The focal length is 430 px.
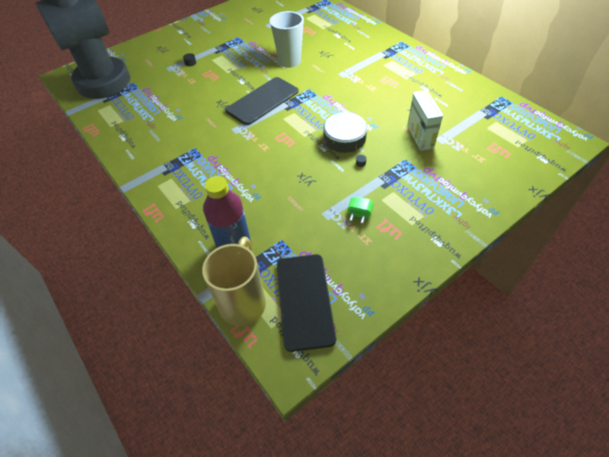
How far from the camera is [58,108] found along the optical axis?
1934mm

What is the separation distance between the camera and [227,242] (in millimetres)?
651

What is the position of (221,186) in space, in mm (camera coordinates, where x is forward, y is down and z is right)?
(585, -57, -114)

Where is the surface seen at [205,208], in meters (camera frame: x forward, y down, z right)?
(0.611, -0.029, -0.140)

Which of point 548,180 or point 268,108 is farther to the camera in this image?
point 268,108

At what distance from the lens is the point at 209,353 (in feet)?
4.022

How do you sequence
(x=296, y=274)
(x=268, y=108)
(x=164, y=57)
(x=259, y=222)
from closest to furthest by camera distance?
(x=296, y=274) < (x=259, y=222) < (x=268, y=108) < (x=164, y=57)

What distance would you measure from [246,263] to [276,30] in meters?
0.579

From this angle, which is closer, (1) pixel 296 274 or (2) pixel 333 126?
(1) pixel 296 274

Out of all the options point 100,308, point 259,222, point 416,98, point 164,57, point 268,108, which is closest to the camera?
point 259,222

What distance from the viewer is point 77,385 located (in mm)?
1046

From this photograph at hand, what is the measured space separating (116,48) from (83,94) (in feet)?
0.675

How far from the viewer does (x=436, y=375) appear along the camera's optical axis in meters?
1.164

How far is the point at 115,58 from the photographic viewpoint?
3.279 ft

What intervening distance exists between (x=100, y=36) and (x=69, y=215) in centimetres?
85.4

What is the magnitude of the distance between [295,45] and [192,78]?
25.0cm

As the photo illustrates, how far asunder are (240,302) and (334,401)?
68.8cm

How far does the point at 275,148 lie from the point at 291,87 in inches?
7.28

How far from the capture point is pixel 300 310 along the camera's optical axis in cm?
62.7

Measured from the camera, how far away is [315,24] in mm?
1121

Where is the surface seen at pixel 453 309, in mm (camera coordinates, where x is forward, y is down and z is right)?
(1276, 241, 443)

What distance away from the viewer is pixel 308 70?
3.281 feet

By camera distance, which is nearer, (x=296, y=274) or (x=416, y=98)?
(x=296, y=274)
